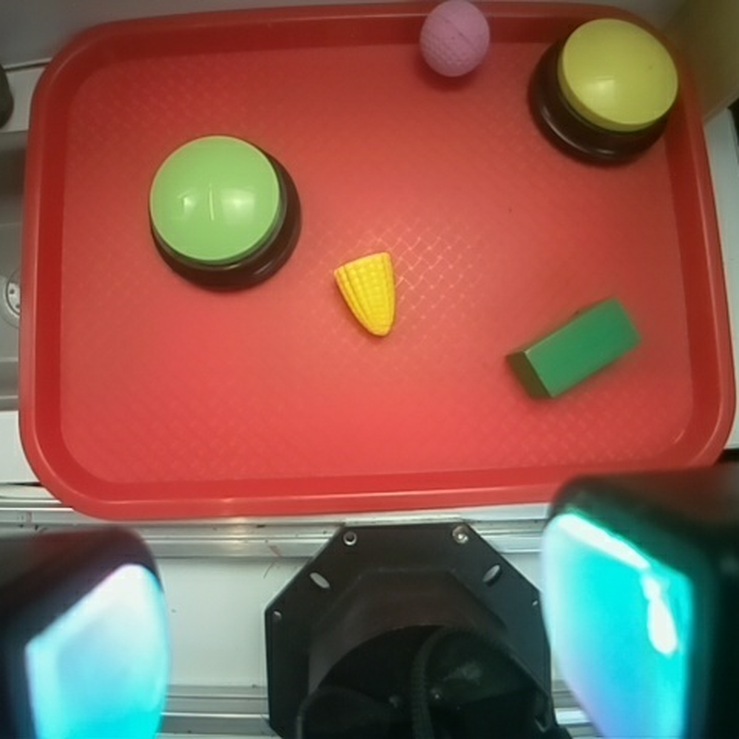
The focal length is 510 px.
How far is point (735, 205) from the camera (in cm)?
30.7
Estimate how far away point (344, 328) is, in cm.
29.2
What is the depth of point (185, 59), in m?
0.302
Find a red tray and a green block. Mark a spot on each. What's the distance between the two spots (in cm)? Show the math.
Red tray: pixel (354, 447), depth ~ 28.7 cm
Green block: pixel (573, 350), depth ~ 26.8 cm
Difference in the image plane ~ 12.8 cm
Depth difference = 28.7 - 26.8 = 1.9 cm
Distance = sqrt(difference in the image plane**2 + depth difference**2) = sqrt(12.8**2 + 1.9**2) = 12.9 cm
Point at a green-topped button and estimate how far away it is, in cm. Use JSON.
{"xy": [214, 202], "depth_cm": 25.9}
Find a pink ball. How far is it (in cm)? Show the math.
Location: (454, 37)
Edge pixels: (419, 39), (490, 39)
Apparent span = 490 - 419 = 71 px
Physical span ~ 4.1 cm
Distance from the camera = focal length * physical span / apparent span = 510 * 4.1 / 71 = 29.5 cm
